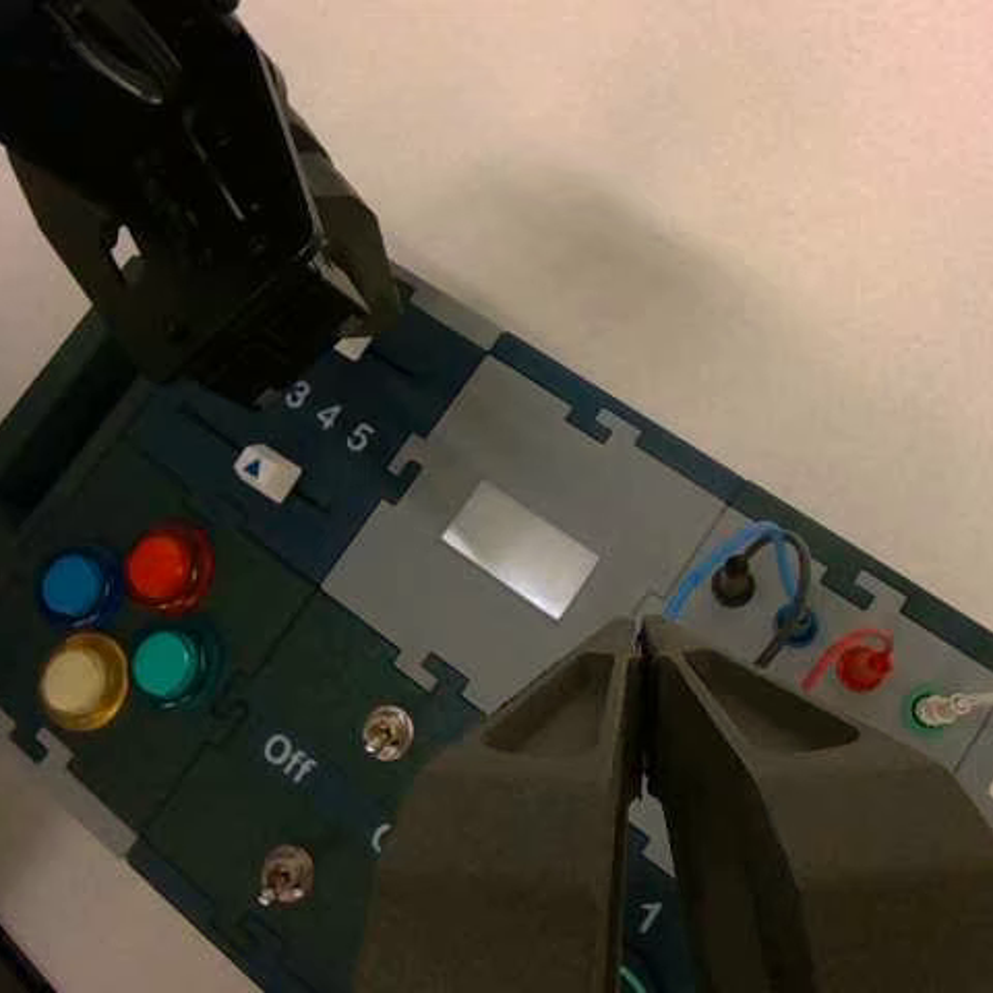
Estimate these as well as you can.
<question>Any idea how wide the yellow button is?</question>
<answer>roughly 29 millimeters</answer>
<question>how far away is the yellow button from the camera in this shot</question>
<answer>roughly 292 millimeters</answer>
